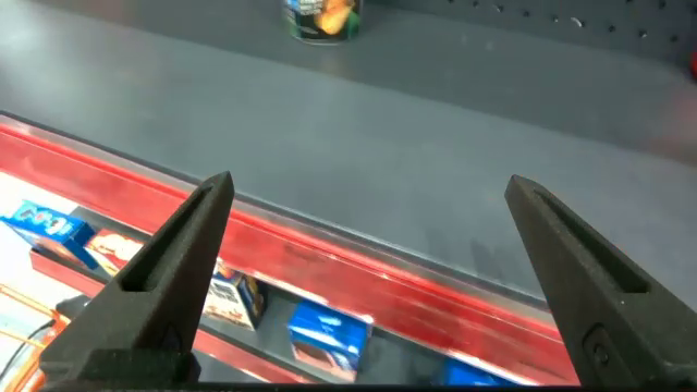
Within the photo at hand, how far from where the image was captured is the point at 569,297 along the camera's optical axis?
89 millimetres

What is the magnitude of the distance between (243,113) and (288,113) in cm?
3.0

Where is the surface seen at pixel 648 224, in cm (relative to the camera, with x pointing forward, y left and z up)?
(19.3, -16.3, -1.6)

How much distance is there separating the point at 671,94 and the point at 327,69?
26.7 centimetres

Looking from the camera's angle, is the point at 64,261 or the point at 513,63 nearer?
the point at 513,63

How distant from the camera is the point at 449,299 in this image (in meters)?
0.17

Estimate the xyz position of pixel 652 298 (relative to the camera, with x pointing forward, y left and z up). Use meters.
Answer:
(0.075, -0.064, -0.022)

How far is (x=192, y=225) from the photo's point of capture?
95 millimetres

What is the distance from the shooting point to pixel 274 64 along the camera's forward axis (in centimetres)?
28.5

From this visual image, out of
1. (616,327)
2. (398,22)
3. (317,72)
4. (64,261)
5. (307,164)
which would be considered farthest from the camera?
(64,261)

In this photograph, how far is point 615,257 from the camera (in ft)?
0.28

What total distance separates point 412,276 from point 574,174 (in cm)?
12.5

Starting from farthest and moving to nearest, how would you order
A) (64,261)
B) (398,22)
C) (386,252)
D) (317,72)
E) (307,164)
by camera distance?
(64,261)
(398,22)
(317,72)
(307,164)
(386,252)

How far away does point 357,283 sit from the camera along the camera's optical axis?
186 millimetres

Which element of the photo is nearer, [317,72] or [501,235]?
[501,235]

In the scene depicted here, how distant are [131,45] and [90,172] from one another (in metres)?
0.13

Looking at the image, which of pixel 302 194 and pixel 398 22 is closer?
pixel 302 194

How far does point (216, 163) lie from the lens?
0.21 metres

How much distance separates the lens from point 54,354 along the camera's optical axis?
6.2cm

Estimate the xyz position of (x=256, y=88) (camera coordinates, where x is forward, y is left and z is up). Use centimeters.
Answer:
(26.3, 6.4, 7.7)

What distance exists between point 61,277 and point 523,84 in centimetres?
74.1

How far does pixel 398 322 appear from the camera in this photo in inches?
7.49

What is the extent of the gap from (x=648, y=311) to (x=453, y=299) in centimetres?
10.1
